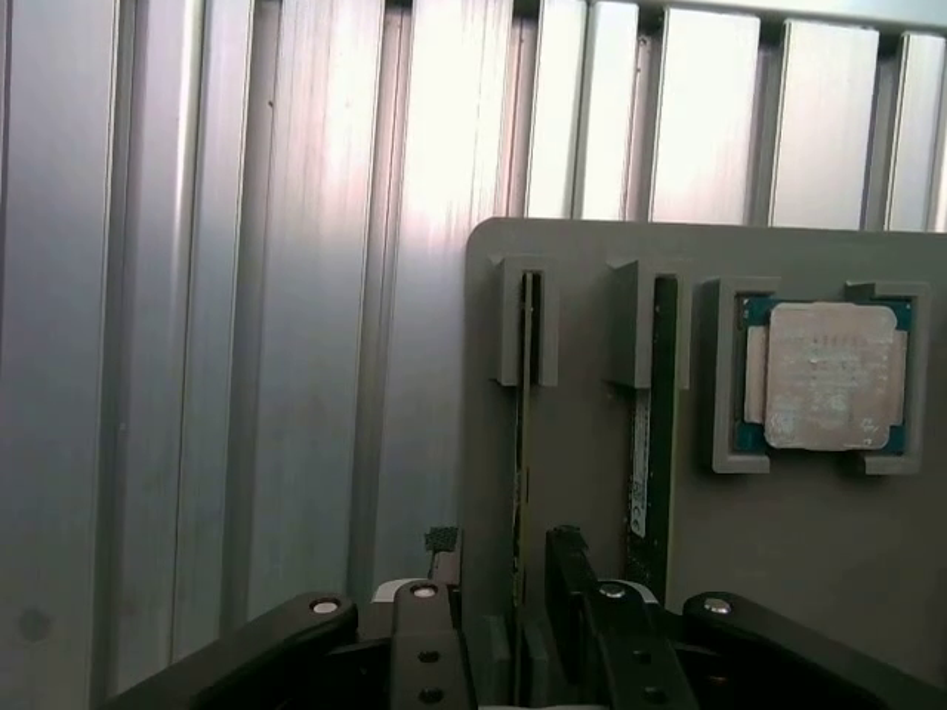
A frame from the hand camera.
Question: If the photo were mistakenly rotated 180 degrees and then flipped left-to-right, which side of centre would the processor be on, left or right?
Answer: Right.

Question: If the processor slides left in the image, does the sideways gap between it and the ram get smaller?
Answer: Yes.

